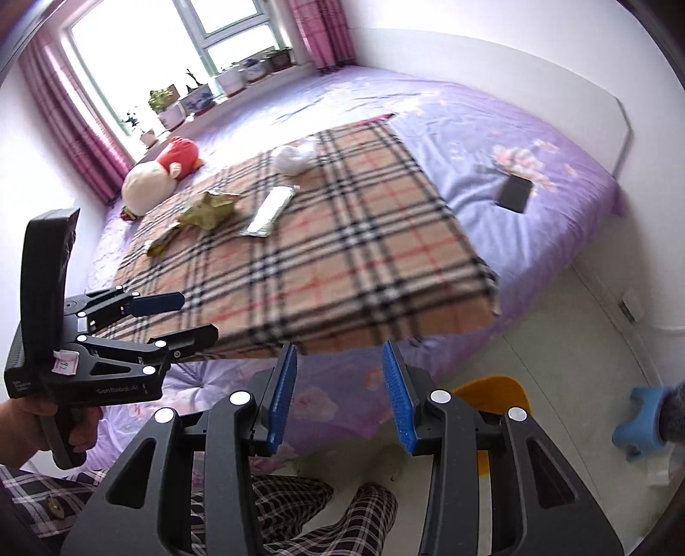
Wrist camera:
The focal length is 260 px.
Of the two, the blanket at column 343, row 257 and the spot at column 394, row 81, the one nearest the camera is the blanket at column 343, row 257.
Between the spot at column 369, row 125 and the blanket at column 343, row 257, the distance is 30 cm.
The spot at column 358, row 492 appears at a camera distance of 62 cm.
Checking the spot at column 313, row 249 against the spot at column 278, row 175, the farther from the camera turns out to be the spot at column 278, row 175.
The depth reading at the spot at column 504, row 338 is 81 cm.
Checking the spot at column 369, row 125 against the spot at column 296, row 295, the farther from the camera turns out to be the spot at column 369, row 125.
